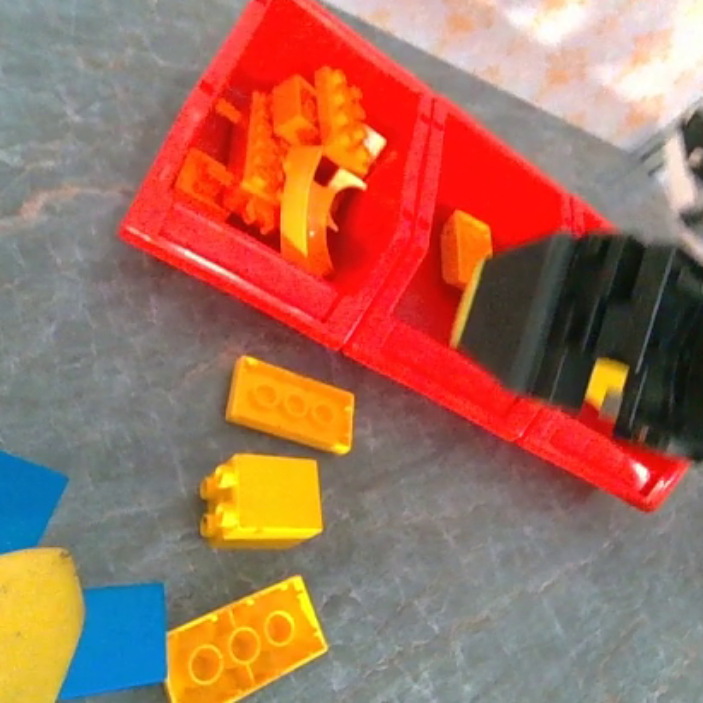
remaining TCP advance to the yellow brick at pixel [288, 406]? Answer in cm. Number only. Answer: 20.8
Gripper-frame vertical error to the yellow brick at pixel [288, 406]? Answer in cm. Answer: 10.3 down
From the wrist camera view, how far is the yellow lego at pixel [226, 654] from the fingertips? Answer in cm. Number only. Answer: 18.8
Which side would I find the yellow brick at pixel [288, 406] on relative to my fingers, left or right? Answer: left
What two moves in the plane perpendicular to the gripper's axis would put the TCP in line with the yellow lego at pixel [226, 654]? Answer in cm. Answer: 6.5 left and 14.4 down
